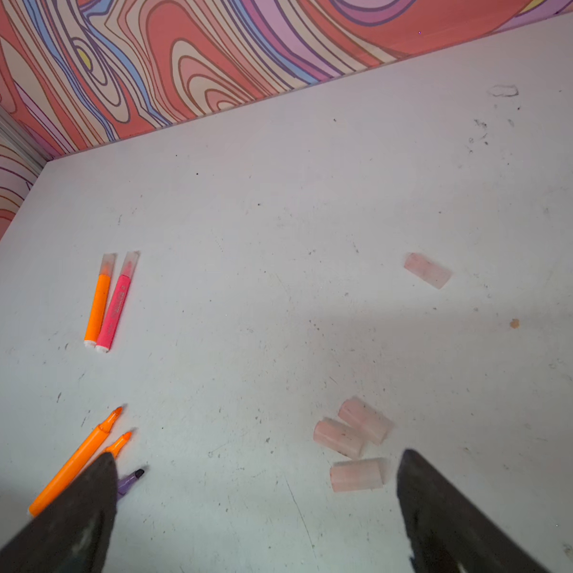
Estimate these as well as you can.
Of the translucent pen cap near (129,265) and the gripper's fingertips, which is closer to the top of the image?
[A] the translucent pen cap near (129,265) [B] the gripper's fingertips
A
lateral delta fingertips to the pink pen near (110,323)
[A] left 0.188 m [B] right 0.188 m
A
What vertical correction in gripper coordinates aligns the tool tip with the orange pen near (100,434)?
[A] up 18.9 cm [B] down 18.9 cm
B
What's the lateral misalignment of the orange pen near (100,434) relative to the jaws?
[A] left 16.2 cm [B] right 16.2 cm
A
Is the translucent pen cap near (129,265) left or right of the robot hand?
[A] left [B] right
A
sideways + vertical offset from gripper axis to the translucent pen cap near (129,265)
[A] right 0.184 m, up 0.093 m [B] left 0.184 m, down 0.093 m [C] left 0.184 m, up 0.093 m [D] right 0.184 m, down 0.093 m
B
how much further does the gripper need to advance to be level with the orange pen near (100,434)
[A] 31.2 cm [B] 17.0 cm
B
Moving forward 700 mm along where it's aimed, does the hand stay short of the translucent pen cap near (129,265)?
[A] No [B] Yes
A
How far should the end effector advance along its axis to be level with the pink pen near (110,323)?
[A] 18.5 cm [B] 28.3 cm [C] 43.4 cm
B
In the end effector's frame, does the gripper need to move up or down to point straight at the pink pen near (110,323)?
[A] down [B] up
A
